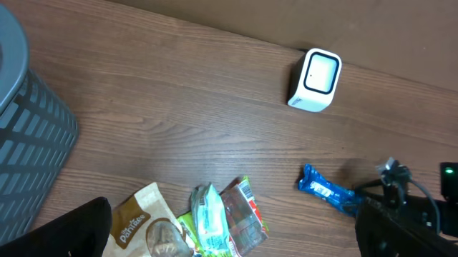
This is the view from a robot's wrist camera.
the tan bag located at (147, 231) lateral displacement from the gripper axis:
Left 14.4 centimetres.
the tan bag forward offset from fingertips along the tool axis:
21.2 centimetres.
tool-frame up/down offset to the tan bag:
Down 26.5 centimetres.
